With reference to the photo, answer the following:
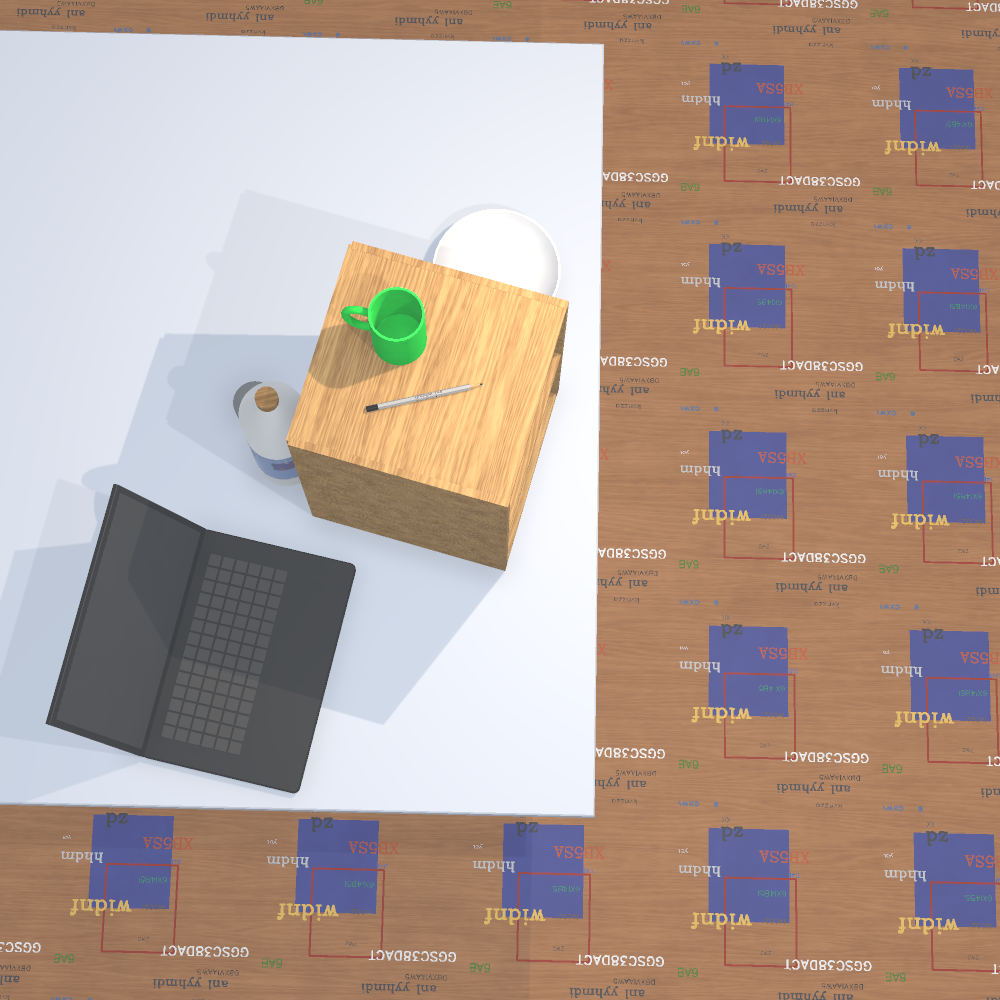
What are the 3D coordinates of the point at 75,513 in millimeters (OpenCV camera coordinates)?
(-598, 19, 3155)

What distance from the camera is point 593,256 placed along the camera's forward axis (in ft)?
10.642

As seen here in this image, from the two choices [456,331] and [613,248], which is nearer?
[456,331]

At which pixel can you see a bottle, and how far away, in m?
(270,429), 2.915 m

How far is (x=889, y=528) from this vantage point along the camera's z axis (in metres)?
3.827

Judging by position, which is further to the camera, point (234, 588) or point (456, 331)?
point (234, 588)

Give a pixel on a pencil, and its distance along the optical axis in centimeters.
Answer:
(421, 397), 276.3 centimeters

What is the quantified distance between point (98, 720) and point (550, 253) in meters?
0.914

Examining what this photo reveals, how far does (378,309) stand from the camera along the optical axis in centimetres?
273.5

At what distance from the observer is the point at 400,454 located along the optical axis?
9.036 feet

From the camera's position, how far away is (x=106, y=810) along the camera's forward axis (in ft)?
12.182

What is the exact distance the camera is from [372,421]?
9.066 feet

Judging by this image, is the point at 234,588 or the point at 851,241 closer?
the point at 234,588

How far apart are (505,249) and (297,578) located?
22.28 inches

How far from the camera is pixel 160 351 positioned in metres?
3.208

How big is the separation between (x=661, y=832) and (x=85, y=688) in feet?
3.781

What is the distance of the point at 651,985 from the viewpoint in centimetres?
365.6

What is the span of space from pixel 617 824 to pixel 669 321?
877mm

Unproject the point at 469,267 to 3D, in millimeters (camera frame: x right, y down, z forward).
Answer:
(-44, -336, 3234)
